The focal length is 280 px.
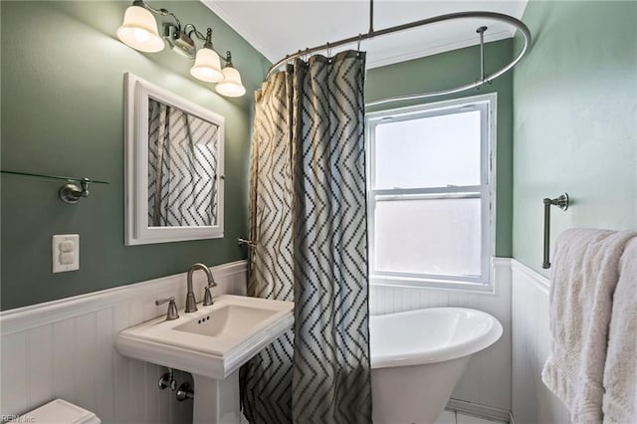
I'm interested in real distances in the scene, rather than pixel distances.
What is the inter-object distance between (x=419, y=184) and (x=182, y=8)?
6.29ft

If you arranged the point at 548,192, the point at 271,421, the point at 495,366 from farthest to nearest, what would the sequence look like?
the point at 495,366, the point at 271,421, the point at 548,192

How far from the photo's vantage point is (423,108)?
2160 millimetres

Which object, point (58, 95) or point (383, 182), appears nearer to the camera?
point (58, 95)

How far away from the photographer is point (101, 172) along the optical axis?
1.14 metres

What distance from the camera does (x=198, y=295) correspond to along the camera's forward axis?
1.58 meters

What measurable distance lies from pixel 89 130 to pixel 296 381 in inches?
58.3

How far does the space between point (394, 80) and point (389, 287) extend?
165cm

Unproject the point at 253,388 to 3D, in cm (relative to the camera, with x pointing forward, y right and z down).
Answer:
(168, -39, 106)

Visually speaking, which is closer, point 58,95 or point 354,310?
point 58,95

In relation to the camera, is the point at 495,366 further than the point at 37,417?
Yes

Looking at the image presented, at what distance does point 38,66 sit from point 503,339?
2.79 meters

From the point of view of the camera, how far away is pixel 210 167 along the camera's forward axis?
165cm

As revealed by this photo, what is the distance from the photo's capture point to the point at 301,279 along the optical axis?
1.46 m

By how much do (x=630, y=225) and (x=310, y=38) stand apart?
205cm

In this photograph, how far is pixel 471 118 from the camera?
2.09 metres

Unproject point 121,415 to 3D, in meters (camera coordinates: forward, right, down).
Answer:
(1.20, -0.84, 0.87)

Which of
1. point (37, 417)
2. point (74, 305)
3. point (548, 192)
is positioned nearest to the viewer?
point (37, 417)

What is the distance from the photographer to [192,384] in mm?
1467

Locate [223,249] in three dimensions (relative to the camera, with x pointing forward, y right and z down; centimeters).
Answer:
(179, -61, 24)

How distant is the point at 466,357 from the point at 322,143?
4.36 ft

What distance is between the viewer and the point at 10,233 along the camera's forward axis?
89 cm

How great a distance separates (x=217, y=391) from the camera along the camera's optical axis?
3.86 feet
